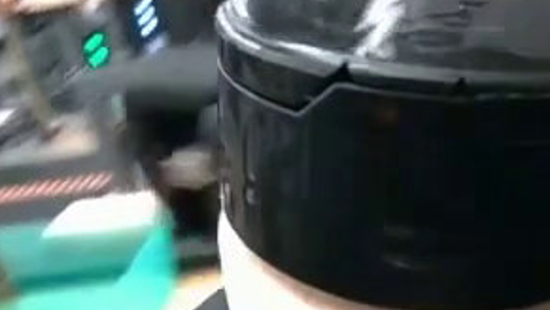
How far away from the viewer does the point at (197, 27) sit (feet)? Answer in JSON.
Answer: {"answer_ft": 8.2}
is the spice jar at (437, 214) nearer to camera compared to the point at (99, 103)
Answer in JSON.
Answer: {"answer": true}
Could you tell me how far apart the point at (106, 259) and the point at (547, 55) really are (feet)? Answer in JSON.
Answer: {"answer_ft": 1.8}
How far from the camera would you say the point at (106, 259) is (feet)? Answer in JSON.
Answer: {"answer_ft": 1.8}
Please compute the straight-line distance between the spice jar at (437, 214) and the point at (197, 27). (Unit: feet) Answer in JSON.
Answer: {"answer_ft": 8.3}
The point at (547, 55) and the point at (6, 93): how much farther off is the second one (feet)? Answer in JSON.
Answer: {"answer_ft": 16.0}
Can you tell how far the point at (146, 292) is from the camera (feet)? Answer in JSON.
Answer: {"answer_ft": 1.6}
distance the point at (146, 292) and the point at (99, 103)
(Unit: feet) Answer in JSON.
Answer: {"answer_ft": 6.4}
